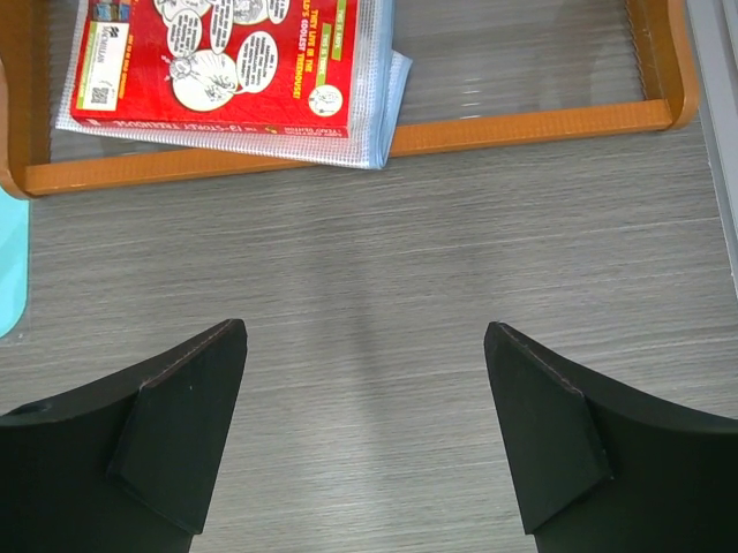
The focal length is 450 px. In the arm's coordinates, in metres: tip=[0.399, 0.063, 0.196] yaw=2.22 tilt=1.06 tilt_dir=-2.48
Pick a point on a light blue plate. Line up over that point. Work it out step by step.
Light blue plate: at (14, 210)
Where the gripper would land: (373, 346)
Error right in the image ~ -0.274 m
Error up in the image ~ 0.100 m
Image right, in the arm's axes = (cos(yaw), sin(yaw)) = (cos(2.22), sin(2.22)) = (-0.605, 0.797)
Image up, in the arm's axes = (-sin(yaw), cos(yaw)) = (-0.797, -0.605)
Move = error right * image right + error up * image up = -0.274 * (-0.605, 0.797) + 0.100 * (-0.797, -0.605) = (0.086, -0.279) m
Target = tip + move = (0.399, 0.063) + (0.086, -0.279) = (0.485, -0.216) m
Length of the move = sqrt(0.086**2 + (-0.279)**2) = 0.292 m
Lined up before moving (within 0.02 m)? 0.292 >= 0.02, so no
